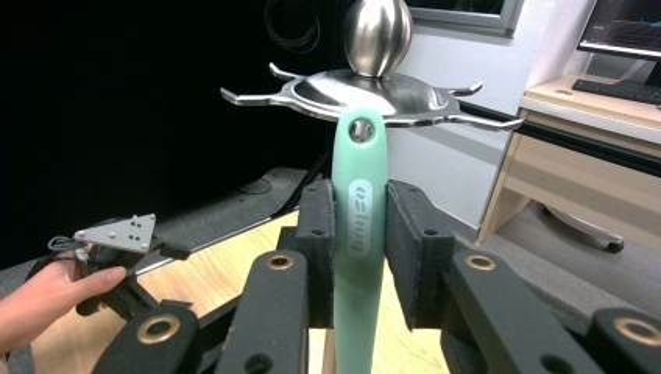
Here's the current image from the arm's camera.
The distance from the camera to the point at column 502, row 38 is 127.8cm.
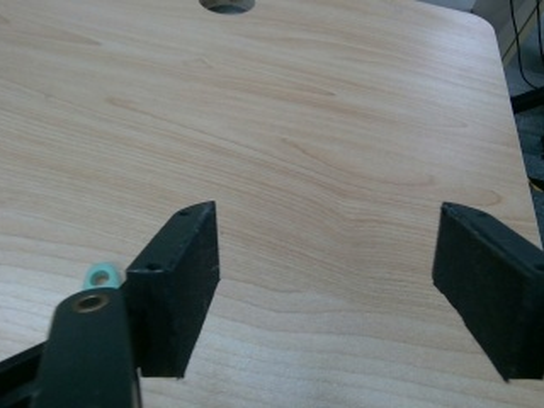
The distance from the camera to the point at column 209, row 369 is 15.6cm.
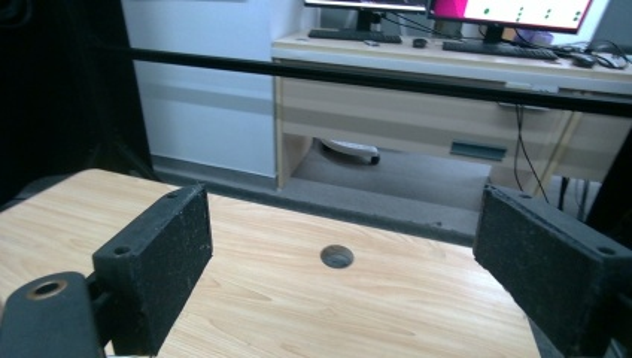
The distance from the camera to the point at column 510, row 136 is 129.9cm.
